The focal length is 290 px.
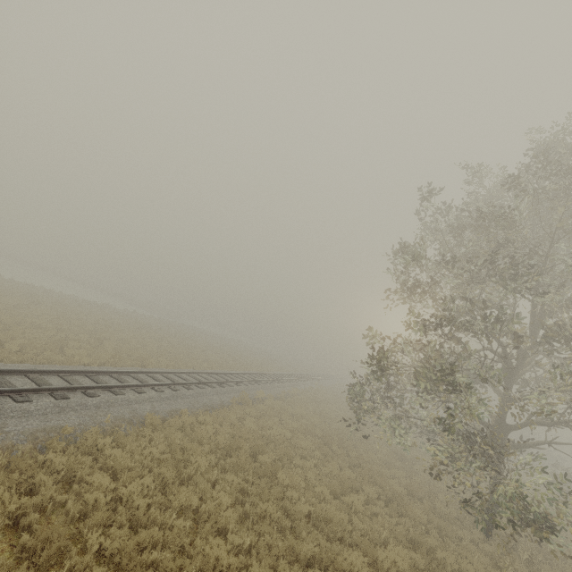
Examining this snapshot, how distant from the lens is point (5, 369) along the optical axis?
929 cm

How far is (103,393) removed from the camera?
1071 centimetres

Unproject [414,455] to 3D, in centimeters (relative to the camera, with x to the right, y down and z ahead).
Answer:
(874, 1155, 1950)

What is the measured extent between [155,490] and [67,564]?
301 cm

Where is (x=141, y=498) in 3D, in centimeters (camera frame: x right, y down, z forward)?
(-338, 497, 669)

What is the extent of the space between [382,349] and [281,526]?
6.20m

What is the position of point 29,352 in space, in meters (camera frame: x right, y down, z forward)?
(-11.60, 3.02, 12.95)

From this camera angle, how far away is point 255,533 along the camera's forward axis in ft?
23.6

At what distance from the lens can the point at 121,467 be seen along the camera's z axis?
24.4 ft

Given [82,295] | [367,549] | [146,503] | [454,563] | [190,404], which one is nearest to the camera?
[146,503]

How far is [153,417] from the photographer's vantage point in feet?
33.3

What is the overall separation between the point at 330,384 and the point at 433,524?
109 ft

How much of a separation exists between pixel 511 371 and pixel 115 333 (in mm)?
25595

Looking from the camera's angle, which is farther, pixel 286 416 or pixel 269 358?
pixel 269 358

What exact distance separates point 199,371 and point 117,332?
26.6 feet

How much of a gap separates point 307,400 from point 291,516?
1678 cm

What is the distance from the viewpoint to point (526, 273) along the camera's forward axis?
9539 millimetres

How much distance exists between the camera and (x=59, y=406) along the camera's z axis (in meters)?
8.82

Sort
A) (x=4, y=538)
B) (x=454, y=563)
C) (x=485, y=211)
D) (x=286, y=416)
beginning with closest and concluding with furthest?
(x=4, y=538) → (x=454, y=563) → (x=485, y=211) → (x=286, y=416)

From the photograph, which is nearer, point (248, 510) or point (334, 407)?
point (248, 510)

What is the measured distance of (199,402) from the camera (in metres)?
14.2

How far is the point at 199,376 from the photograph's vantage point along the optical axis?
1842 centimetres
